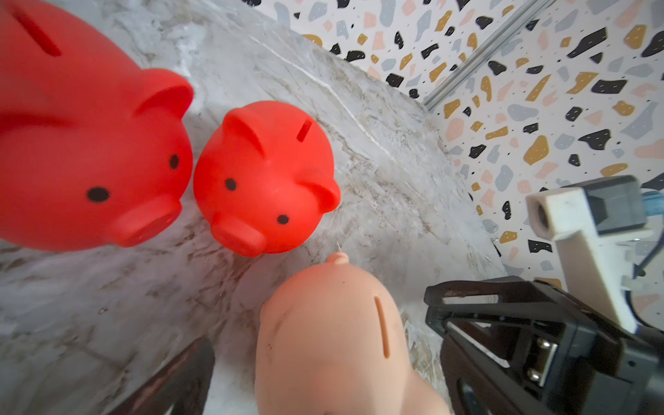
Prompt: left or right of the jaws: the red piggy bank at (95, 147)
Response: left

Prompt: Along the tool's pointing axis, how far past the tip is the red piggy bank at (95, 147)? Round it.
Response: 4 cm

